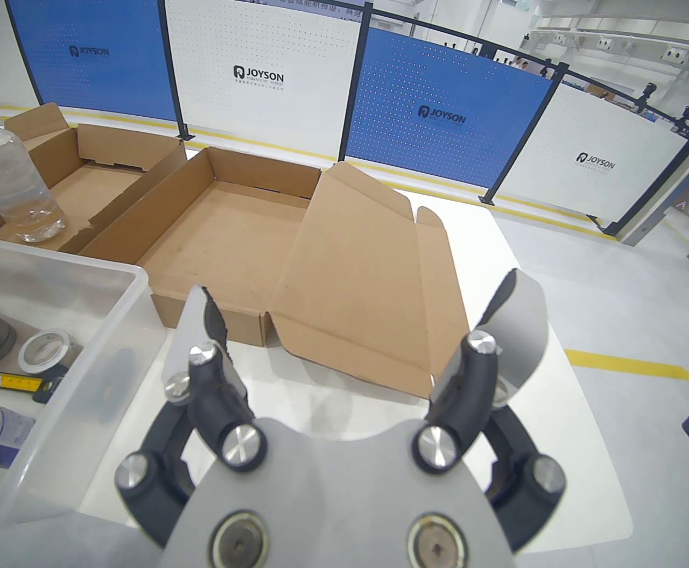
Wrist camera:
Would you say pixel (345, 201) or pixel (296, 466) is farther from the camera? -> Pixel (345, 201), by depth.
What's the distance from my viewpoint to pixel (285, 49), in m? -> I'd estimate 1.85 metres.
Less than 4 metres between the lens and pixel (225, 142)? Reply YES or NO. -> YES
